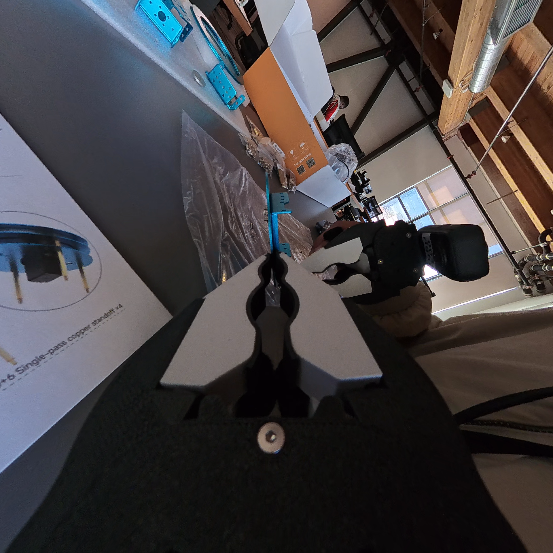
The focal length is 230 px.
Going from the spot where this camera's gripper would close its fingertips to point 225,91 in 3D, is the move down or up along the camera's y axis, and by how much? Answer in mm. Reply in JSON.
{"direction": "up", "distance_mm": 263}

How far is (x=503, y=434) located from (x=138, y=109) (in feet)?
1.349

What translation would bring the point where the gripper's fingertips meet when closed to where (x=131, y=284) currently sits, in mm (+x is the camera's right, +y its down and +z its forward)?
(-81, 19, -23)

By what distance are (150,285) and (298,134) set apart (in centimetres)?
47.8

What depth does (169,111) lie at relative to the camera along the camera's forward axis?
233 millimetres

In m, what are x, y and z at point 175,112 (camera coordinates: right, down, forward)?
(-0.105, -0.171, 0.241)

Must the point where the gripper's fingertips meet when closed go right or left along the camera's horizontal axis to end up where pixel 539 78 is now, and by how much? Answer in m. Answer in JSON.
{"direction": "right", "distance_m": 3.662}

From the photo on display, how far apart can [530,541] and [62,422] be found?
26.2 cm

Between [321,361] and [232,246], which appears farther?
[232,246]

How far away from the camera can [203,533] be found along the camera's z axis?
38 mm

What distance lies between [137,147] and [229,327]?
174 millimetres

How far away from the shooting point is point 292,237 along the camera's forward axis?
374 millimetres

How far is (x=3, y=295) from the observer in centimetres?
8.7

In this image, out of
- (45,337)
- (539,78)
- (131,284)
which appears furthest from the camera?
(539,78)

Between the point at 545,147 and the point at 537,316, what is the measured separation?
5.162 metres

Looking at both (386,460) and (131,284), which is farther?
(131,284)

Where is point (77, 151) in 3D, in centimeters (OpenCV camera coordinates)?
(-11.6, -7.3, 13.5)

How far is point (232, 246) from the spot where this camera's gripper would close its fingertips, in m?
0.086

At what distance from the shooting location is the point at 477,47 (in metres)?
3.279

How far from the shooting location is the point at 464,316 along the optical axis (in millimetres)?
368

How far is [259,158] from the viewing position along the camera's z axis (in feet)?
1.287

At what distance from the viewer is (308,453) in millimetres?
47

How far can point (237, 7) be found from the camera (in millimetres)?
924

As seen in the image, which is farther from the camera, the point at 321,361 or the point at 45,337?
the point at 45,337

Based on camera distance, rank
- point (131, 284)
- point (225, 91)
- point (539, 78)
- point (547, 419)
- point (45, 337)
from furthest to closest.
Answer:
point (539, 78) > point (225, 91) > point (547, 419) > point (131, 284) > point (45, 337)

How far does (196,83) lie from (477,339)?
0.502 m

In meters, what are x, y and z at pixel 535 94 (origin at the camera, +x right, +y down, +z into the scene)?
(3.810, -2.676, 3.408)
